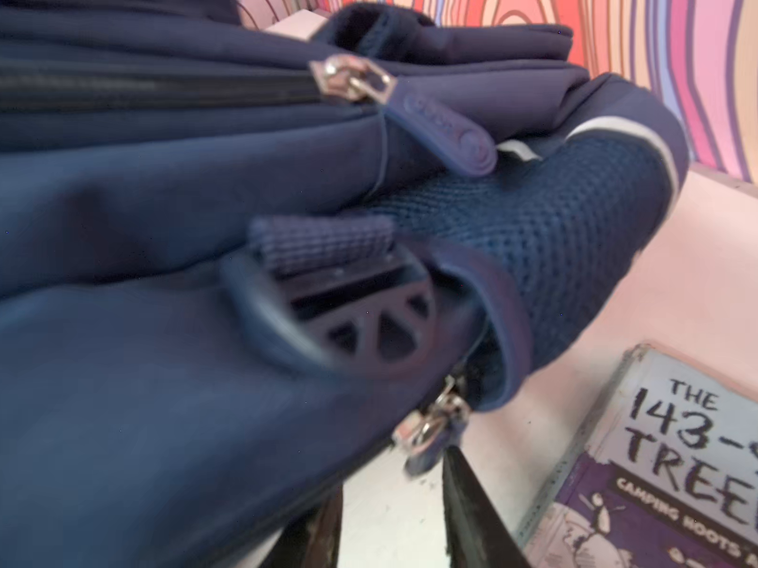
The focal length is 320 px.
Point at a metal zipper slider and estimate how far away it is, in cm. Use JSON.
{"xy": [350, 77], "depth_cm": 7.5}
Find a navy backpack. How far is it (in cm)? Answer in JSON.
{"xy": [258, 235], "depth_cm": 5.8}
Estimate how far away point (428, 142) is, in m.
0.083
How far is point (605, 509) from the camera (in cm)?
14.4
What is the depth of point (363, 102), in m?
0.075
